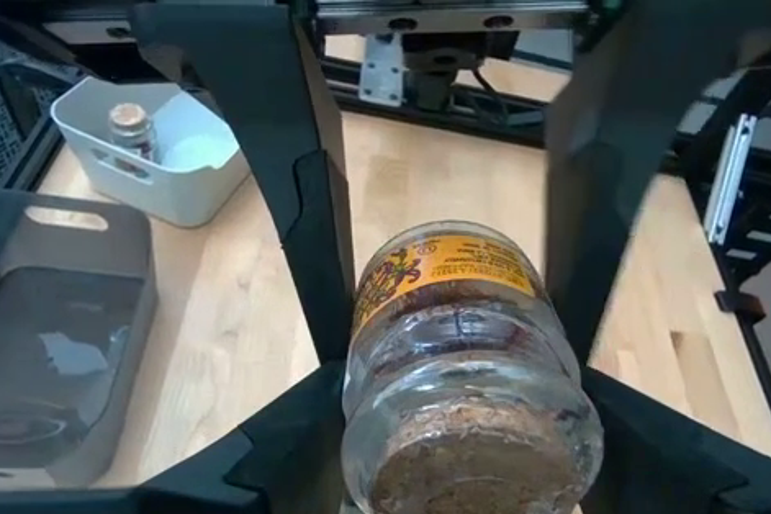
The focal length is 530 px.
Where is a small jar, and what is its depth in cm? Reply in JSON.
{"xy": [473, 442], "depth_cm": 6.8}
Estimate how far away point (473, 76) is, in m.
0.696
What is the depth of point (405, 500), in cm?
7.3
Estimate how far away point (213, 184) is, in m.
0.462
